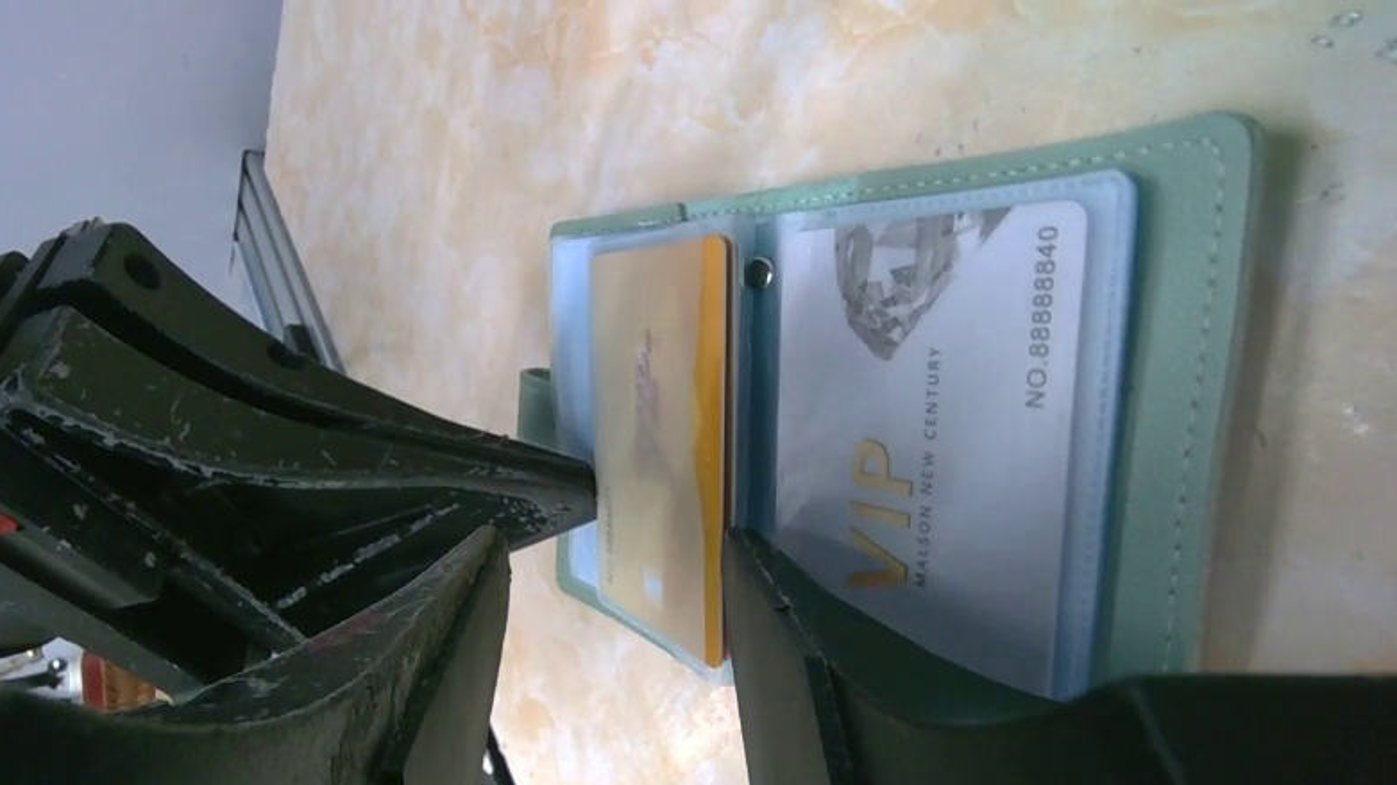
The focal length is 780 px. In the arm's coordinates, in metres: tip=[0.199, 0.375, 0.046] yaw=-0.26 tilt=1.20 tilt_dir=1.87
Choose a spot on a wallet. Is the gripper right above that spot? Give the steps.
Wallet: at (1197, 358)
Spot straight below the gripper: (694, 535)
Error right in the image ≈ 0.088 m
Error up in the image ≈ 0.028 m
Image right, in the arm's axes = (cos(yaw), sin(yaw)) = (cos(-0.26), sin(-0.26)) = (0.966, -0.257)
Image up, in the arm's axes = (-sin(yaw), cos(yaw)) = (0.257, 0.966)
Move = error right × image right + error up × image up = 0.088 × (0.966, -0.257) + 0.028 × (0.257, 0.966) = (0.092, 0.004) m
Target = tip + move = (0.199, 0.375) + (0.092, 0.004) = (0.291, 0.379) m
Distance to move = √(0.092² + 0.004²) = 0.092 m
Lined up (within 0.02 m)? 0.092 ≥ 0.02, so no
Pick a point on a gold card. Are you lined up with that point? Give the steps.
Gold card: at (650, 449)
Spot straight below the gripper: (694, 535)
Error right in the image ≈ -0.013 m
Error up in the image ≈ 0.018 m
Image right, in the arm's axes = (cos(yaw), sin(yaw)) = (cos(-0.26), sin(-0.26)) = (0.966, -0.257)
Image up, in the arm's axes = (-sin(yaw), cos(yaw)) = (0.257, 0.966)
Move = error right × image right + error up × image up = -0.013 × (0.966, -0.257) + 0.018 × (0.257, 0.966) = (-0.008, 0.021) m
Target = tip + move = (0.199, 0.375) + (-0.008, 0.021) = (0.191, 0.396) m
Distance to move = √((-0.008)² + 0.021²) = 0.022 m
Lined up (within 0.02 m)? 0.022 ≥ 0.02, so no
